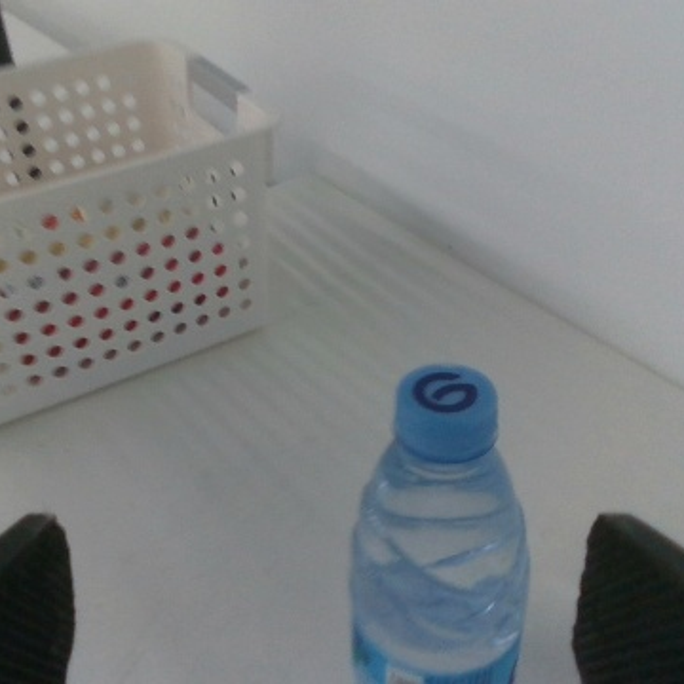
If a slot were cut just big enough for the basket at 16,227 to pass through lying flat, could the blue cap at 447,392 also pass through it?
yes
Compared with the bottle at 439,582, does the blue cap at 447,392 have more room between it and the photo's bottom edge?
yes
Would the blue cap at 447,392 mostly fit inside a crop of the image's right half?
yes
Should a rope on the basket at 16,227 be pulled rightwards to centre it in the frame?
yes
If told to leave out the narrower object, which of the basket at 16,227 or the blue cap at 447,392 would you keep?
the basket
